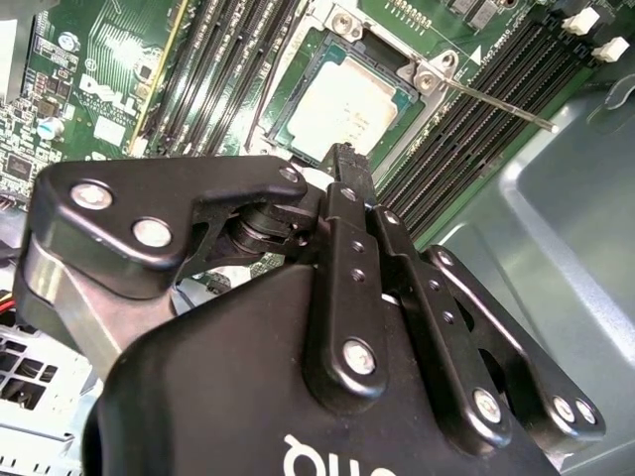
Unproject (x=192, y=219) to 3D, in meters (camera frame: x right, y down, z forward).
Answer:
(-0.028, -0.004, 0.090)

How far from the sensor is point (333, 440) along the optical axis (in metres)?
0.060

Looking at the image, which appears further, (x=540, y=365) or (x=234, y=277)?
(x=234, y=277)

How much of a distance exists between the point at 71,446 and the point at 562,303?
0.885ft

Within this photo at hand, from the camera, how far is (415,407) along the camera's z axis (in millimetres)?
74

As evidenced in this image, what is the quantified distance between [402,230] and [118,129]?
0.154 m

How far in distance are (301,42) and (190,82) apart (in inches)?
2.13

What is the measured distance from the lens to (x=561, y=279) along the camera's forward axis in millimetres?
159

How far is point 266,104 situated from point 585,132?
152mm

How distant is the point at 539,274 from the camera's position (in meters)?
0.169

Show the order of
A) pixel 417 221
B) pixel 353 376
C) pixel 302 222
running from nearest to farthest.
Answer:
pixel 353 376, pixel 302 222, pixel 417 221

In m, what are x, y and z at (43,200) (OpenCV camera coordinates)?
(-0.047, -0.006, 0.068)

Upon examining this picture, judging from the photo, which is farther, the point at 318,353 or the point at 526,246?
the point at 526,246

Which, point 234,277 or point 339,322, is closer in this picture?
point 339,322

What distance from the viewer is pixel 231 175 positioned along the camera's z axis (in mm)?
103

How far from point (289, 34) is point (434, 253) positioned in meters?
0.116

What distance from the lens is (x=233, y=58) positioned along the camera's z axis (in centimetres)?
17.7

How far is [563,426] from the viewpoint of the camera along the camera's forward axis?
0.084 meters

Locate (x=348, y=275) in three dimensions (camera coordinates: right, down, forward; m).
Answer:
(0.007, 0.009, 0.087)

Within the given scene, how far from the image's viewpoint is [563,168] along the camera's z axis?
187mm

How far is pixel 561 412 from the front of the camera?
0.087 metres

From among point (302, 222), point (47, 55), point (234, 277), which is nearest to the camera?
point (302, 222)

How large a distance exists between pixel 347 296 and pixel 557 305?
118 millimetres
